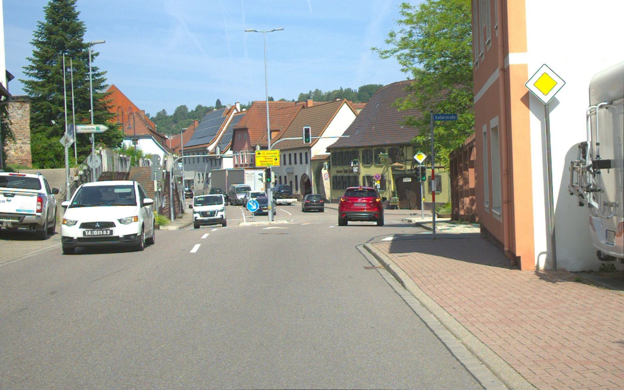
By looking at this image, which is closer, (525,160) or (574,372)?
(574,372)

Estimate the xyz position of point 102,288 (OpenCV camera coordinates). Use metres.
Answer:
(-2.91, 1.36, 15.59)

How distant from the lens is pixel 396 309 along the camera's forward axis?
43.0ft

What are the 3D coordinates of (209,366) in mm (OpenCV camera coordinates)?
(-821, 1413, 9057)

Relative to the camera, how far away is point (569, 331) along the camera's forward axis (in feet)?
34.3

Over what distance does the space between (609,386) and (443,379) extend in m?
1.28

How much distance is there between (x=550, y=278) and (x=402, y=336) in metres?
5.47

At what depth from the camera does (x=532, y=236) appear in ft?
51.9

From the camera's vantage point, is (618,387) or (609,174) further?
(609,174)

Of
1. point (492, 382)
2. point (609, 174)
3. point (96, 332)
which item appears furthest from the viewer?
point (609, 174)

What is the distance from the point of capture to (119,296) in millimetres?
14433

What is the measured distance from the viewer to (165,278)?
56.1 ft

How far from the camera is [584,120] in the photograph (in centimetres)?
1451

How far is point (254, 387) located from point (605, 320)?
4.38 metres

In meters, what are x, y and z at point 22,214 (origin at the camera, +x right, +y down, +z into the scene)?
(-7.65, 0.63, 29.69)

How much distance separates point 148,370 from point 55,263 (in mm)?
12973

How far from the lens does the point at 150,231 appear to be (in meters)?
23.7

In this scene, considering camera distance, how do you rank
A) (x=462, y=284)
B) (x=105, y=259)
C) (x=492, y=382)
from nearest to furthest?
(x=492, y=382)
(x=462, y=284)
(x=105, y=259)

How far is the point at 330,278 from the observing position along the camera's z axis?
56.4 ft

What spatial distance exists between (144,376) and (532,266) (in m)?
8.53

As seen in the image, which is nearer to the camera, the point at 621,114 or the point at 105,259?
the point at 621,114

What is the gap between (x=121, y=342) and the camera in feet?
34.0

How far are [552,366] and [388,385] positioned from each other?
1469 mm
